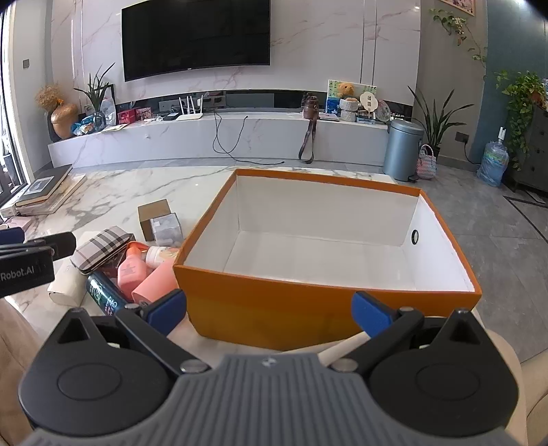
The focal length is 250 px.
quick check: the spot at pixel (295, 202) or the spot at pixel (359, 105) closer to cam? spot at pixel (295, 202)
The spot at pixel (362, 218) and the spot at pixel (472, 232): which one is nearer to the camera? spot at pixel (362, 218)
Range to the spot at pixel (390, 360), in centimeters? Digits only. 5.4
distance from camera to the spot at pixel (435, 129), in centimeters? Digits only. 161.4
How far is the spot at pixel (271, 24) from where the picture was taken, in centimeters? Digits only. 144.7
